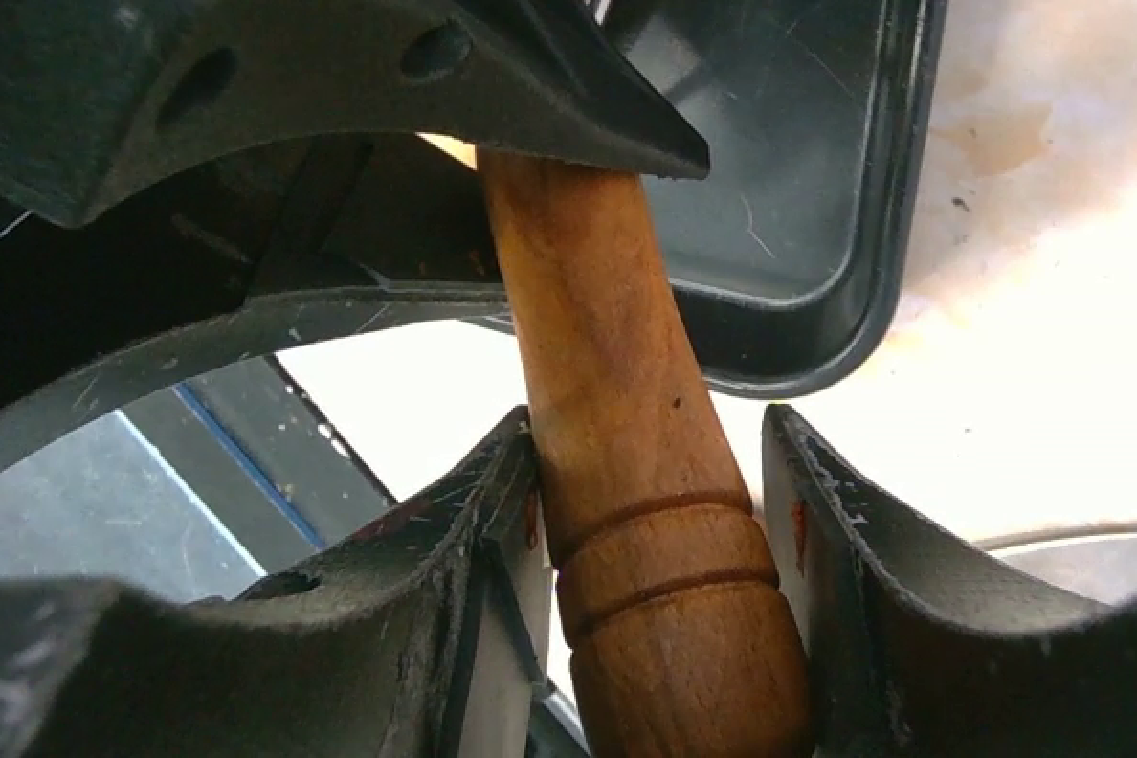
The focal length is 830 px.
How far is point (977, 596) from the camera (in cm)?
6.9
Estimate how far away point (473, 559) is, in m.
0.081
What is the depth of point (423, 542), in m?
0.084
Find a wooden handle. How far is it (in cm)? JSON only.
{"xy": [676, 619], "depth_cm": 9.5}
